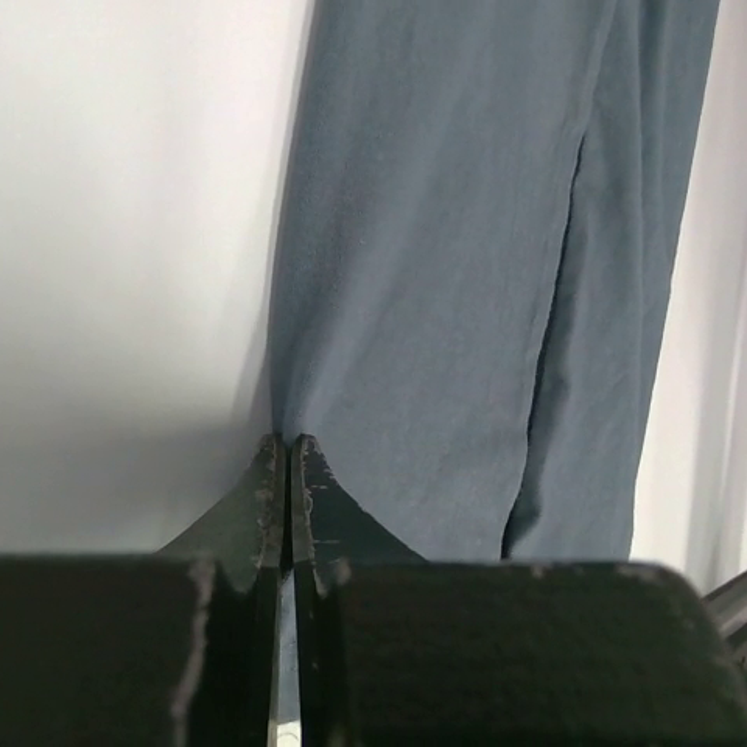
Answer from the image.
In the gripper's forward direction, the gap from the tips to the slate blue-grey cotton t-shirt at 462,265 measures 0.07 m.
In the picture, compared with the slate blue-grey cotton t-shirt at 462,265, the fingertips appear lower.
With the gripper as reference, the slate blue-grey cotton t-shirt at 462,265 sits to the right.
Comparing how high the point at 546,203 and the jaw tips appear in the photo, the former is higher.
